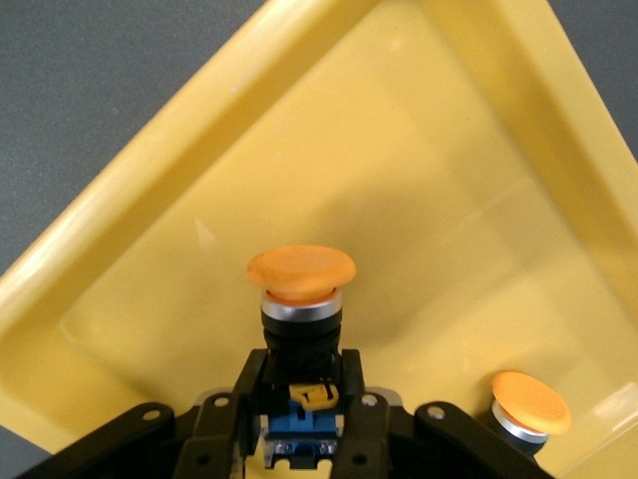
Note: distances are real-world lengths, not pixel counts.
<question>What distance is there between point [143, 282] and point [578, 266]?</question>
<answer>approximately 22.0 centimeters</answer>
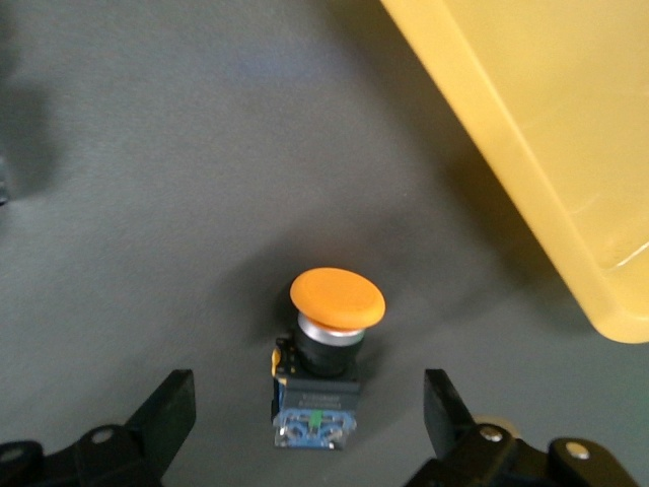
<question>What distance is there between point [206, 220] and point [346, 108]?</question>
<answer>approximately 7.2 centimeters</answer>
